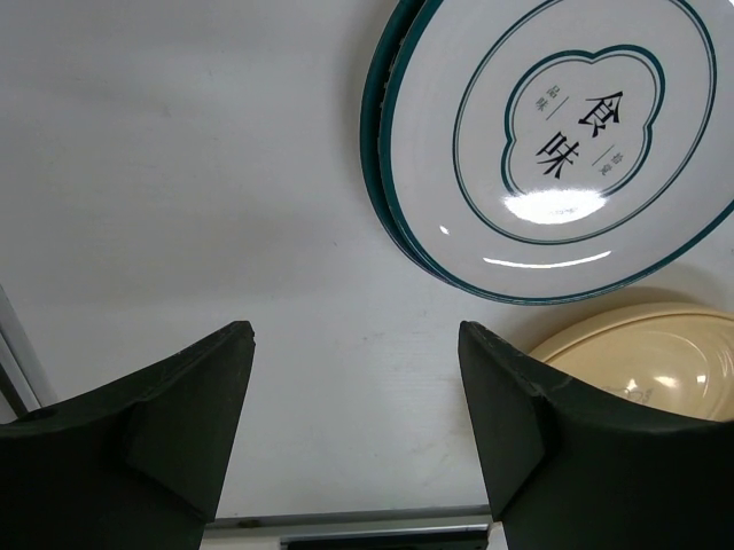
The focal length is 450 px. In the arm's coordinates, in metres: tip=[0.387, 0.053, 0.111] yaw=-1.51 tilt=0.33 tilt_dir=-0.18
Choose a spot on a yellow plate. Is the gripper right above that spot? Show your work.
Yellow plate: at (661, 355)
Going straight down, the gripper lands at: (343, 214)
Offset right in the picture ≈ 0.209 m
Offset up in the picture ≈ -0.112 m
Picture right, in the arm's axes = (cos(yaw), sin(yaw)) = (cos(-1.51), sin(-1.51)) = (0.061, -0.998)
Picture up, in the arm's axes = (-sin(yaw), cos(yaw)) = (0.998, 0.061)
Move = offset right × picture right + offset up × picture up = 0.209 × (0.061, -0.998) + (-0.112) × (0.998, 0.061) = (-0.099, -0.215) m
New position = tip + move = (0.387, 0.053) + (-0.099, -0.215) = (0.288, -0.162) m
Length of the move = √((-0.099)² + (-0.215)²) = 0.237 m
Lined up (within 0.02 m)? 0.237 ≥ 0.02, so no
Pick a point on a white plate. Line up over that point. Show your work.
White plate: at (556, 132)
Going straight down, the gripper lands at: (343, 214)
Offset right in the picture ≈ 0.098 m
Offset up in the picture ≈ 0.041 m
Picture right, in the arm's axes = (cos(yaw), sin(yaw)) = (cos(-1.51), sin(-1.51)) = (0.061, -0.998)
Picture up, in the arm's axes = (-sin(yaw), cos(yaw)) = (0.998, 0.061)
Move = offset right × picture right + offset up × picture up = 0.098 × (0.061, -0.998) + 0.041 × (0.998, 0.061) = (0.047, -0.095) m
New position = tip + move = (0.387, 0.053) + (0.047, -0.095) = (0.434, -0.042) m
Length of the move = √(0.047² + (-0.095)²) = 0.106 m
Already lined up (within 0.02 m)? 0.106 ≥ 0.02, so no
